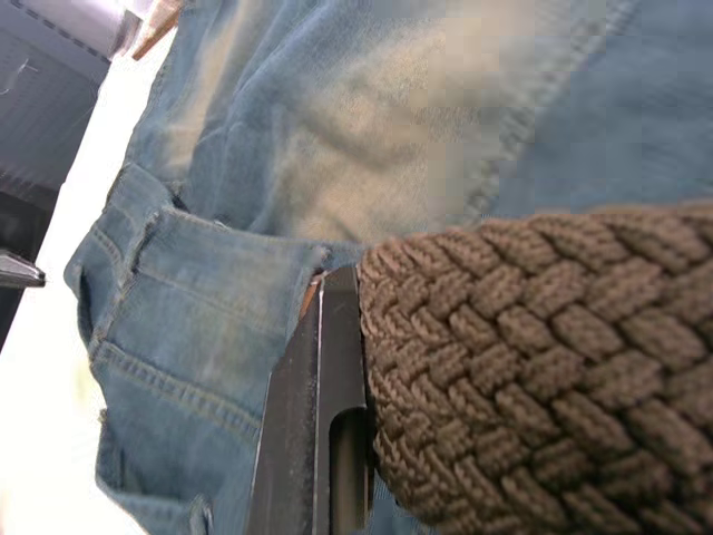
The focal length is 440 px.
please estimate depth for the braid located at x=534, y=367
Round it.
6 cm
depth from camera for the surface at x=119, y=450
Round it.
22 cm
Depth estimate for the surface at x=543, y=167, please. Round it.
15 cm
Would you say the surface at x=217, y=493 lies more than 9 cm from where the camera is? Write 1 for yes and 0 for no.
1
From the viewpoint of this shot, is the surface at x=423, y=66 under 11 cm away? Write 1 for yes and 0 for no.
0
